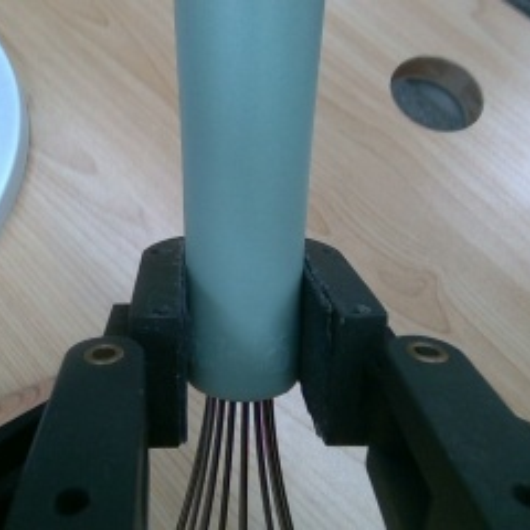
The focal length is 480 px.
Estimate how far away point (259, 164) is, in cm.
7.7
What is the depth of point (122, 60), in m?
0.248
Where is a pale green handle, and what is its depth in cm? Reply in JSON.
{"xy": [246, 38], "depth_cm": 7.1}
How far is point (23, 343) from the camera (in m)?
0.195
